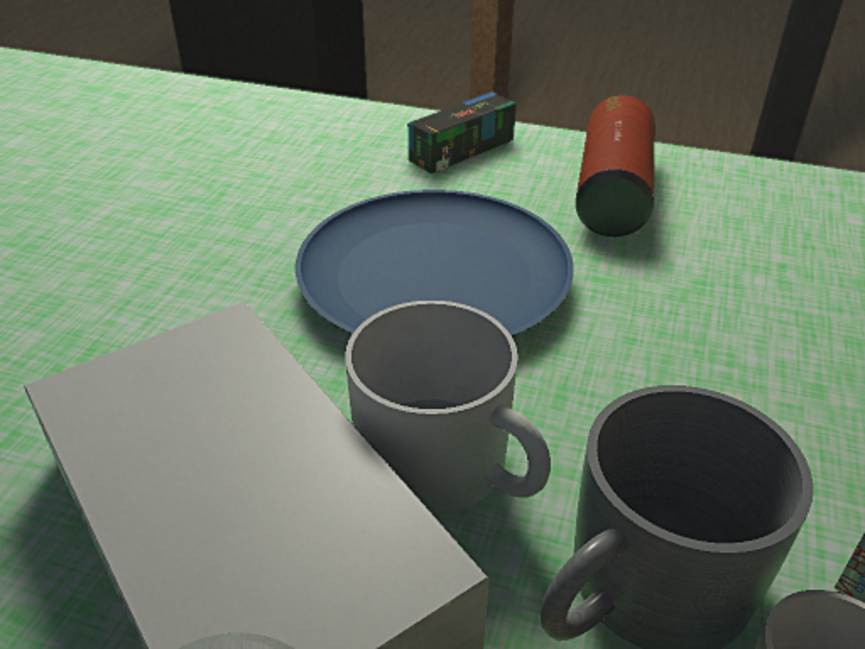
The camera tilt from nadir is 51 deg.
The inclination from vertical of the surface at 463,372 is 2 deg.
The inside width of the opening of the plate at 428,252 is 17.2 centimetres.
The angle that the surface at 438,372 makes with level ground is 88 deg.
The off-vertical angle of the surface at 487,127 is 0 deg.
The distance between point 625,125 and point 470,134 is 12.6 centimetres.
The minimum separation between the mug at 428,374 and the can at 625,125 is 19.3 centimetres.
